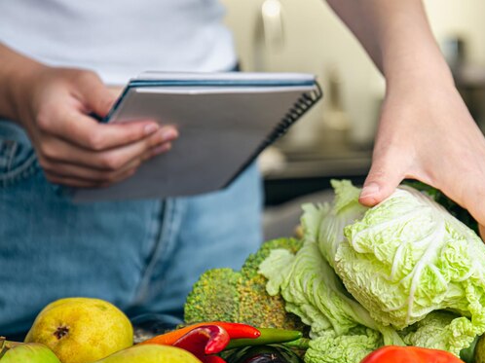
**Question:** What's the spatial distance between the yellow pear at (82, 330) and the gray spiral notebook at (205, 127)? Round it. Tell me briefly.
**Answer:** They're about 26cm apart.

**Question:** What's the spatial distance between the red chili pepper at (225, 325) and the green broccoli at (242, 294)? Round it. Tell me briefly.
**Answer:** They're about 11cm apart.

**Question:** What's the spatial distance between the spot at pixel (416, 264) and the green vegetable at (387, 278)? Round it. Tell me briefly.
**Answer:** They're about 2cm apart.

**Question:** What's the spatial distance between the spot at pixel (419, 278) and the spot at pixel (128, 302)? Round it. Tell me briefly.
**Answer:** They're about 52cm apart.

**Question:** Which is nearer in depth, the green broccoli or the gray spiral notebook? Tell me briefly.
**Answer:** Pretty sure it's the green broccoli.

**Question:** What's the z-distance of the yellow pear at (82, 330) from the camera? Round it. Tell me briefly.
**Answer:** Estimated at 75cm.

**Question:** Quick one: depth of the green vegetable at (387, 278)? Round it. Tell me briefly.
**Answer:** It's 71cm away.

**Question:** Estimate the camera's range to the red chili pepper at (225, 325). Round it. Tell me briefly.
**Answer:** The depth is 70cm.

